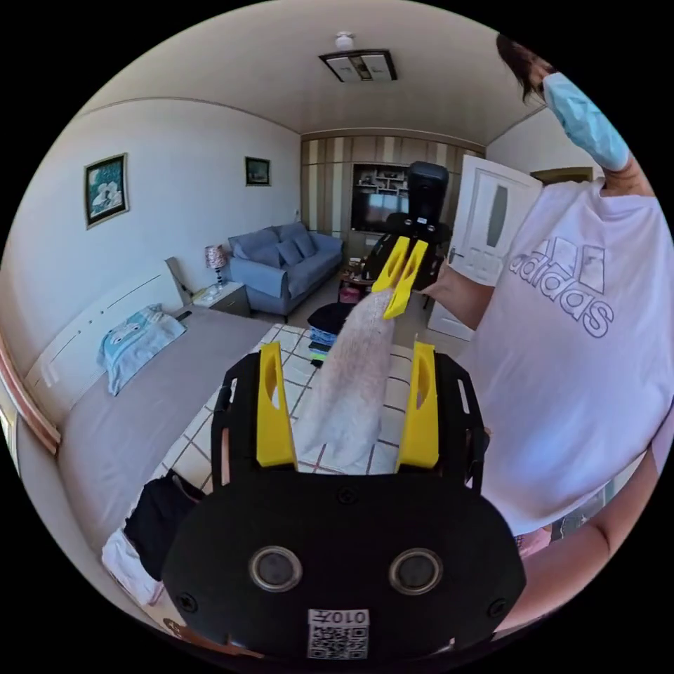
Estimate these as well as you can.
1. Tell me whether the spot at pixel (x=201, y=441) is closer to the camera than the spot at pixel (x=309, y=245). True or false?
true
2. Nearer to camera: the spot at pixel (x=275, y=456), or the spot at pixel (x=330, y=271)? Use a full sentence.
From the camera's viewpoint, the closer of the spot at pixel (x=275, y=456) and the spot at pixel (x=330, y=271) is the spot at pixel (x=275, y=456).
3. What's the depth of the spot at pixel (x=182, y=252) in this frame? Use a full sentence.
The camera is separated from the spot at pixel (x=182, y=252) by 1.76 m.
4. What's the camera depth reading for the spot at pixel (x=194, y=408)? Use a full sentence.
The distance from the camera to the spot at pixel (x=194, y=408) is 0.91 m.
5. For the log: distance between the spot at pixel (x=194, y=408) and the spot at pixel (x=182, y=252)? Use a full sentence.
The vector from the spot at pixel (x=194, y=408) to the spot at pixel (x=182, y=252) has a length of 1.99 m.
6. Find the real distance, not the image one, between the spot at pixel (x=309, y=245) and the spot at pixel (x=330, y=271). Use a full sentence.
The vector from the spot at pixel (x=309, y=245) to the spot at pixel (x=330, y=271) has a length of 0.72 m.
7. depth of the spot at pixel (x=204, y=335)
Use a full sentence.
The spot at pixel (x=204, y=335) has a depth from the camera of 1.44 m.
